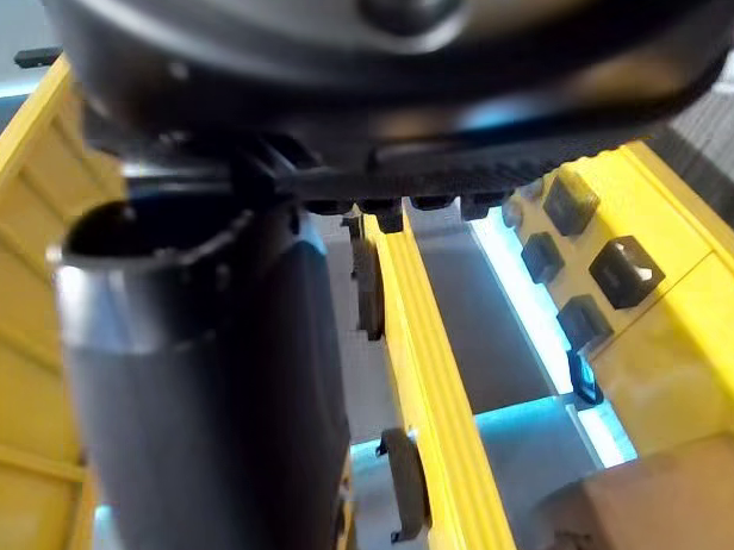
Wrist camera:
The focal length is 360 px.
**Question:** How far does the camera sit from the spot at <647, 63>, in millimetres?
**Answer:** 46 mm

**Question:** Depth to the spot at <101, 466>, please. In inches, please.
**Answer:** 1.8 in

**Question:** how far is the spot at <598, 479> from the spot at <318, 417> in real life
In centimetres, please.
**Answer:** 63.9 cm

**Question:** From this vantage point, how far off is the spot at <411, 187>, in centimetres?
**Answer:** 7.1 cm

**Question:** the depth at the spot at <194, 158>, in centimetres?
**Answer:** 5.5 cm

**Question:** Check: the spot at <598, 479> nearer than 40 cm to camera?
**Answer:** No

